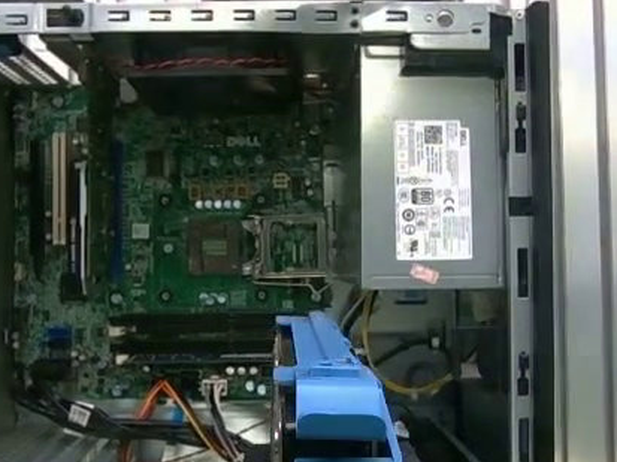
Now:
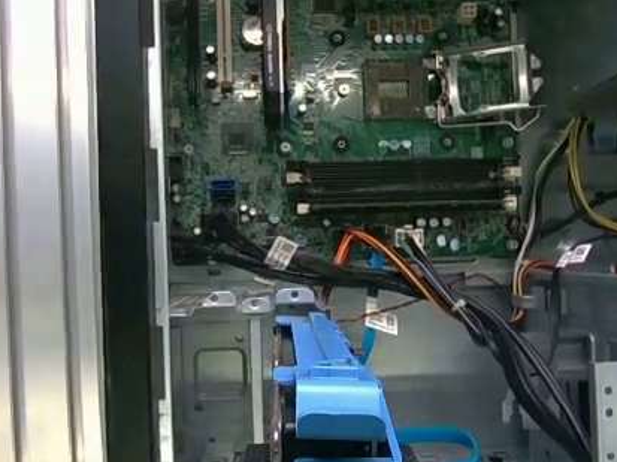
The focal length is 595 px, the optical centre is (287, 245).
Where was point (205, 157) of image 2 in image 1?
[46, 305]
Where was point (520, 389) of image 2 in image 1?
out of view
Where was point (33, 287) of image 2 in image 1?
out of view
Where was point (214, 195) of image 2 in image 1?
[50, 340]
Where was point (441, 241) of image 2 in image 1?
[249, 386]
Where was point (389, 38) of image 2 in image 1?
[208, 203]
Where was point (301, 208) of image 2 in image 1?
[119, 359]
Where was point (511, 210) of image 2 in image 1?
hidden
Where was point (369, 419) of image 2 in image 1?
on the gripper
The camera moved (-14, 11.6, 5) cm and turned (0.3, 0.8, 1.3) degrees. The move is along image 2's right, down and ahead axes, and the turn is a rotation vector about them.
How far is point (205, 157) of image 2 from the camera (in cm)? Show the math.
Match in image 1: (46, 305)
Lens distortion: small
With the camera's turn undone = (46, 305) rotated by (-0.3, -0.8, -1.3) degrees = (38, 314)
Shift in x = 38 - 205 = -167 px
Pixels from centre = 38 - 287 = -249 px
Depth = (focal length × move right - pixels from centre × move ahead) / shift = (595 × (-14) - (-249) × 5) / (-167) = (-8330 - (-1245)) / (-167) = -7085 / (-167) = 42.4 cm
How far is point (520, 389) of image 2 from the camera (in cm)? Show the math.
Match in image 1: out of view, so can't triangulate
Depth ≈ 31.8 cm
